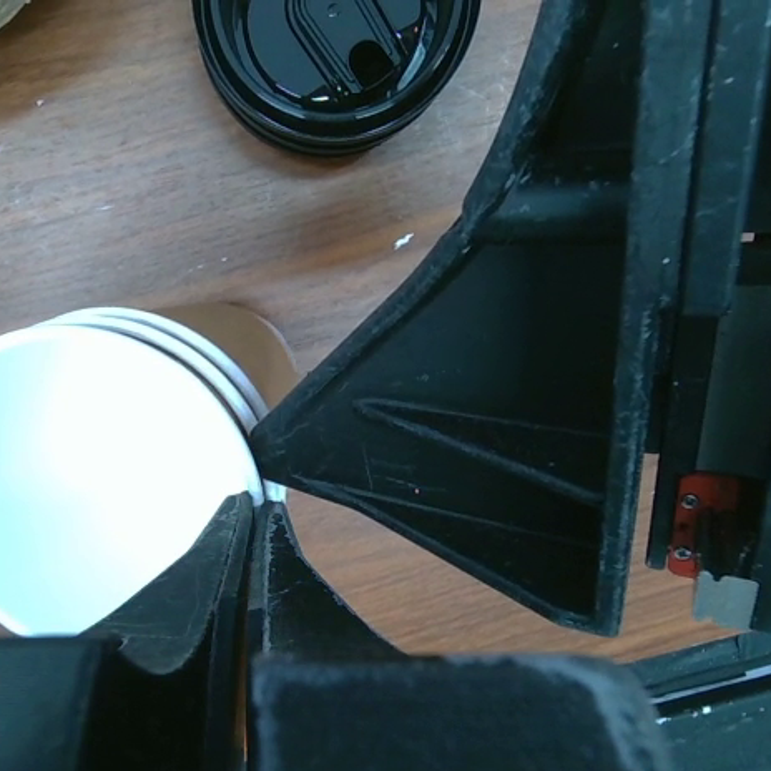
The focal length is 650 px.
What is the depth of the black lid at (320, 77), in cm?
21.6
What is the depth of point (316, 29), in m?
0.217
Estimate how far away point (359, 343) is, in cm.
11.0
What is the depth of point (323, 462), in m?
0.130
